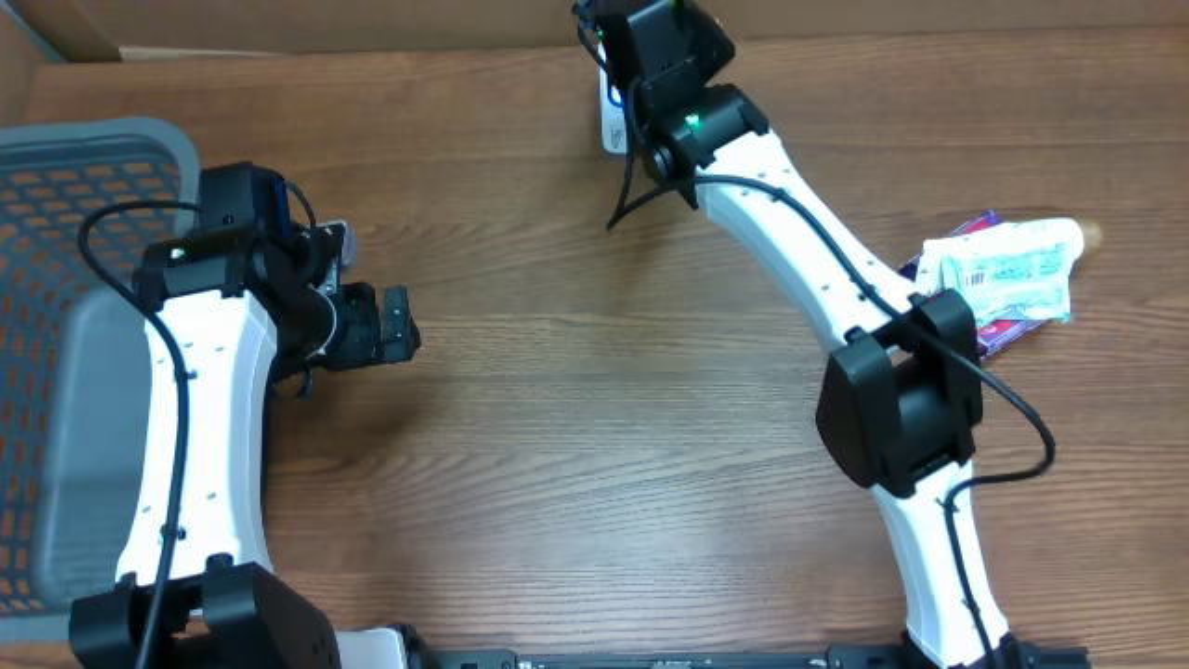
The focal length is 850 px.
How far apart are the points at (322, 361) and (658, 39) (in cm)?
36.8
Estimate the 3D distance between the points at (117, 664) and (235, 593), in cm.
6.7
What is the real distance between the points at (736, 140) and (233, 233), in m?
0.347
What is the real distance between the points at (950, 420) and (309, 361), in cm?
48.7
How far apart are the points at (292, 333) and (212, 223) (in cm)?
9.4
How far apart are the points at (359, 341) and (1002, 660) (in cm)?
56.9
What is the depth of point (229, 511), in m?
0.435
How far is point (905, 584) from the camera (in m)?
0.664
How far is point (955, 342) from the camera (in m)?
0.522
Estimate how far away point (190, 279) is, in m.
0.515
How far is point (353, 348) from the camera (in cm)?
69.3
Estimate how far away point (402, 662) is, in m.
0.680
